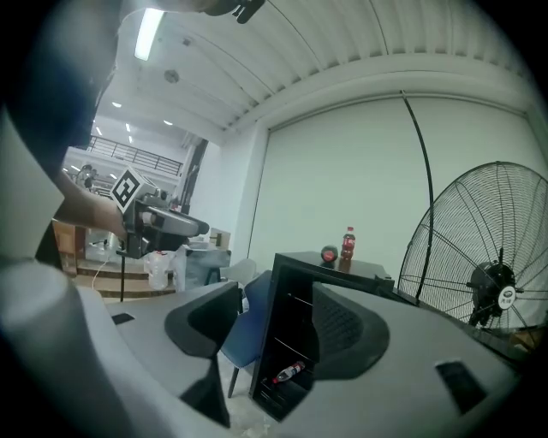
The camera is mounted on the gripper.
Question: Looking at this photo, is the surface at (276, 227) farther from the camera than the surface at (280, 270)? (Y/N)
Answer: Y

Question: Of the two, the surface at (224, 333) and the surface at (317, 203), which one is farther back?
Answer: surface at (317, 203)

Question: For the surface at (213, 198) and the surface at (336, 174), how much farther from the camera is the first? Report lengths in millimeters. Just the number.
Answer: 1042

